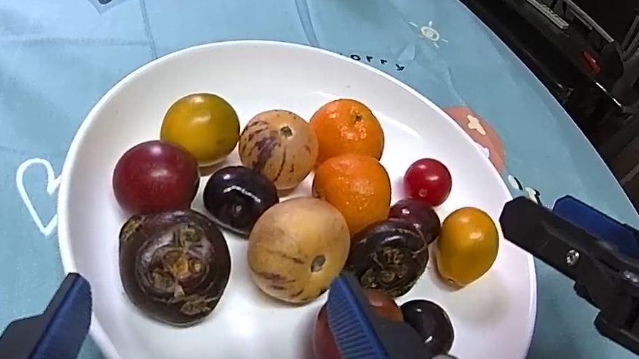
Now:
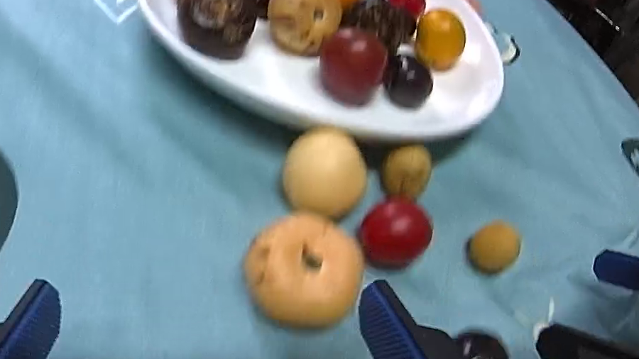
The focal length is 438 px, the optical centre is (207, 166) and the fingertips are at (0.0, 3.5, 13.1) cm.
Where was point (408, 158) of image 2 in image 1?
out of view
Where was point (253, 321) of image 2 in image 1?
out of view
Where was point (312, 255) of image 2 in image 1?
out of view
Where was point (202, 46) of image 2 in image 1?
[151, 309]
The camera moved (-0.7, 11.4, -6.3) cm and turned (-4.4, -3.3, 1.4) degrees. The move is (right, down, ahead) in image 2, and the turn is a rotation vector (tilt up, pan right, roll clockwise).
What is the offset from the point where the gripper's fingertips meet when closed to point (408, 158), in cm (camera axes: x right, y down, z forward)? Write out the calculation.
In image 1: out of view, so can't triangulate
Depth by eye ~ 19.4 cm
Right of the camera ~ 9.6 cm
Down from the camera ~ -0.4 cm
From the fingertips = (right, down, depth) - fingertips = (9.6, -0.4, 19.4) - (0.0, 3.5, 13.1) = (9.6, -3.9, 6.3) cm
If I closed now, would that point be between the fingertips? no
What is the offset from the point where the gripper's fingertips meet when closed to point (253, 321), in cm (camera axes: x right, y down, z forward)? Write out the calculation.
In image 1: out of view, so can't triangulate
Depth by eye ~ 16.2 cm
Right of the camera ~ 1.8 cm
Down from the camera ~ 6.1 cm
From the fingertips = (right, down, depth) - fingertips = (1.8, 6.1, 16.2) - (0.0, 3.5, 13.1) = (1.8, 2.6, 3.1) cm
If I closed now, would that point be between the fingertips? no
